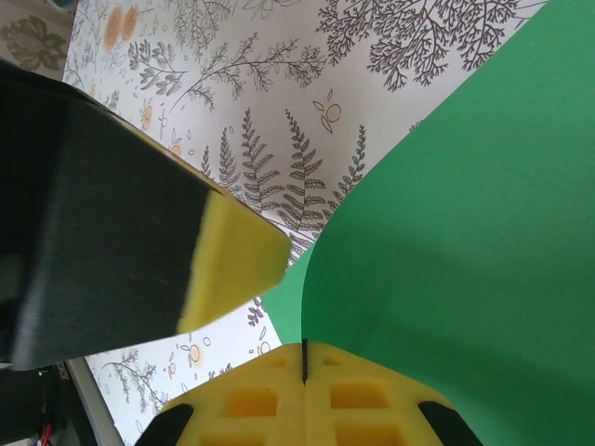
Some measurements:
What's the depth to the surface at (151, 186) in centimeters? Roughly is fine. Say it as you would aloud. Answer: eight centimetres
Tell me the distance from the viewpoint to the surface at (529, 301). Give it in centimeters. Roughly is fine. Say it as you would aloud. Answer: nine centimetres
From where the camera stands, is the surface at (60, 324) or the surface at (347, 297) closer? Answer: the surface at (60, 324)
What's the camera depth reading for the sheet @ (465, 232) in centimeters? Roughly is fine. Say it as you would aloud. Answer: ten centimetres
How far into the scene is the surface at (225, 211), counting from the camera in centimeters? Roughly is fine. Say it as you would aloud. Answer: eight centimetres
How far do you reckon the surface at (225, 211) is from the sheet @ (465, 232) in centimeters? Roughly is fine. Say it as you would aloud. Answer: seven centimetres
